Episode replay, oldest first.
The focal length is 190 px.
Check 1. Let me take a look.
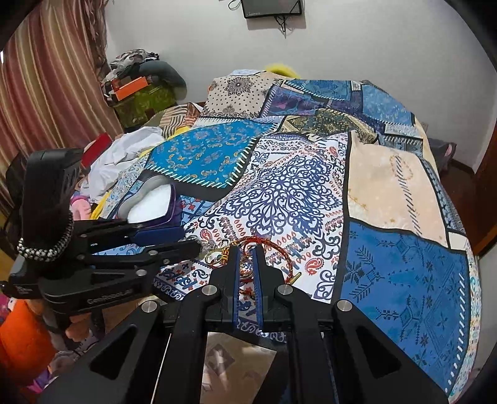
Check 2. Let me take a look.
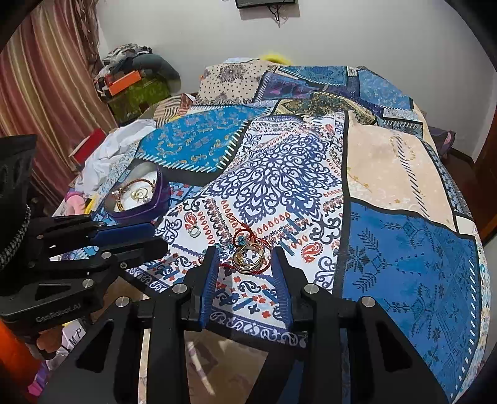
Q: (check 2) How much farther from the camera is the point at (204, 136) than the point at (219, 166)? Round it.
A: 5 cm
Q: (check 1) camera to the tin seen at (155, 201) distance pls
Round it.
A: 26 cm
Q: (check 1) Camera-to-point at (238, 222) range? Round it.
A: 19 cm
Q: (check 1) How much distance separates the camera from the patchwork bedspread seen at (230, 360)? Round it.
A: 9 cm
